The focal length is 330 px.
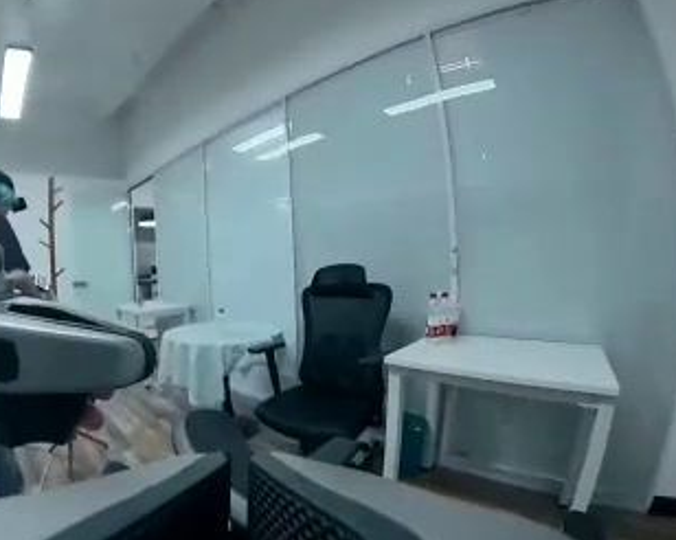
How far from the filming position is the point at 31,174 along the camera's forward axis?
10.888ft

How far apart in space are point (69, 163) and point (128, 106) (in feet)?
4.191

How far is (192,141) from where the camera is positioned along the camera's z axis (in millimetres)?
3352

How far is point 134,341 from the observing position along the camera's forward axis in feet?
0.391

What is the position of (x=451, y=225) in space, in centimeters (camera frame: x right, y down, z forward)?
(66.3, -26.3, 198.4)

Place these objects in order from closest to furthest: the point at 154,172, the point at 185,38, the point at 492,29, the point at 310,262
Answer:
the point at 492,29, the point at 310,262, the point at 185,38, the point at 154,172

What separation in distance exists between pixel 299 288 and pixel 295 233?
44.1cm

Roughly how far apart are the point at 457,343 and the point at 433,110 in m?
1.349

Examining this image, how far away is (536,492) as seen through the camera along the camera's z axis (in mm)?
1560

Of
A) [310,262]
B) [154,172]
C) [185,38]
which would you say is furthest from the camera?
[154,172]

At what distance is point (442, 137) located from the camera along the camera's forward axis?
6.460 feet

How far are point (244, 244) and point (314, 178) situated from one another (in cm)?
95.7

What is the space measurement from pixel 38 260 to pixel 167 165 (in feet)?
7.649

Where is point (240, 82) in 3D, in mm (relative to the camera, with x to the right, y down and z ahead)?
(-838, -1793, 2849)

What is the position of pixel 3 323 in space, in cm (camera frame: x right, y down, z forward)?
(-13.4, 2.0, 9.1)

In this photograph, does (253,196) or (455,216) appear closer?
(455,216)

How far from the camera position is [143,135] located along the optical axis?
4.042m

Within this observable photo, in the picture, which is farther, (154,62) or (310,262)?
(154,62)

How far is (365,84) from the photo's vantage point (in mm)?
2208

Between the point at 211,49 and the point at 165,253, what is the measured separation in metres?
2.499

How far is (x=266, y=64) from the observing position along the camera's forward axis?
2.653m

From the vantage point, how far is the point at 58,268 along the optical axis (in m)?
3.663

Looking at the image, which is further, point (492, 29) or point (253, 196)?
point (253, 196)
